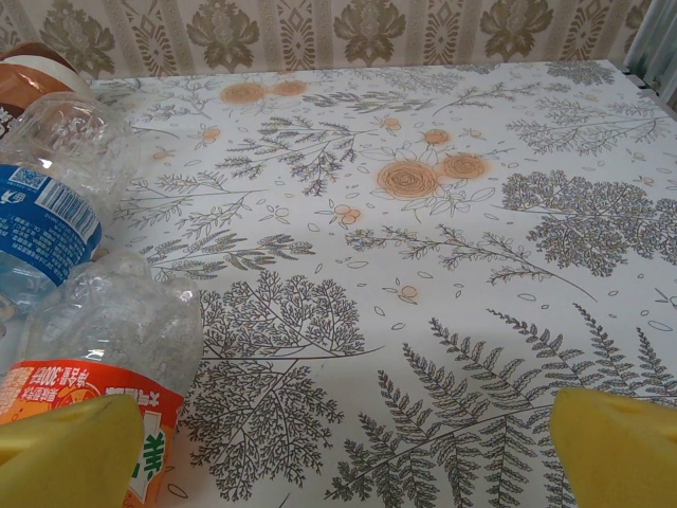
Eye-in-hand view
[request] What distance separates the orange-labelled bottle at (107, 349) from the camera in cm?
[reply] I'd estimate 13.1 cm.
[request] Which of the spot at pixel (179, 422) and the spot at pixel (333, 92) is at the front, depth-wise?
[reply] I'd say the spot at pixel (179, 422).
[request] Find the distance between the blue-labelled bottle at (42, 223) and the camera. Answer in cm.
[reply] That's 18.1 cm.
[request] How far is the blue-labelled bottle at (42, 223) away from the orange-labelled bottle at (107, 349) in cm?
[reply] I get 8.8 cm.
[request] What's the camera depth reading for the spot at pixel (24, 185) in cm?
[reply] 18.3 cm or so.
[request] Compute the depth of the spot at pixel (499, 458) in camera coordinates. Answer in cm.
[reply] 15.7 cm or so.
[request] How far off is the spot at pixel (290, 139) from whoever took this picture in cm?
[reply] It's 30.9 cm away.
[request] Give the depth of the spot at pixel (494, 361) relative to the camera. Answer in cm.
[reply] I'd estimate 18.4 cm.
